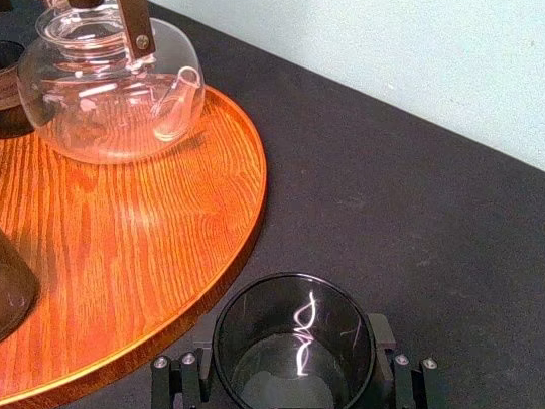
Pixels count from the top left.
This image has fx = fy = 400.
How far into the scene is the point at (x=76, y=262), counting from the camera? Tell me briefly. From where the picture was taken, the point at (x=76, y=262) is about 25.3 centimeters away.
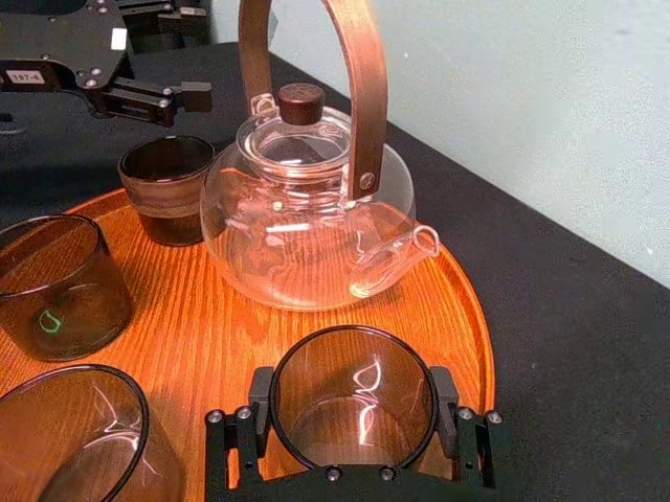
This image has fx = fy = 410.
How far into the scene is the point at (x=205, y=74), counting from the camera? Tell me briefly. From where the picture was taken, the point at (x=205, y=74) is about 60.1 centimeters away.
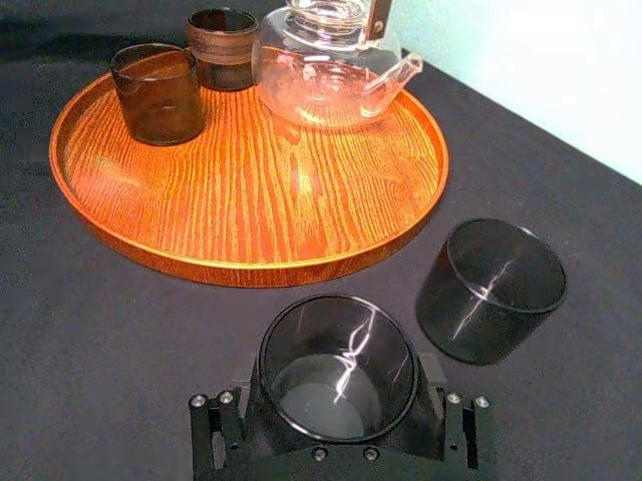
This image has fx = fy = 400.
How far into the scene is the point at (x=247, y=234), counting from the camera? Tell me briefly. From where the picture was taken, the point at (x=247, y=234) is about 27.2 centimeters away.
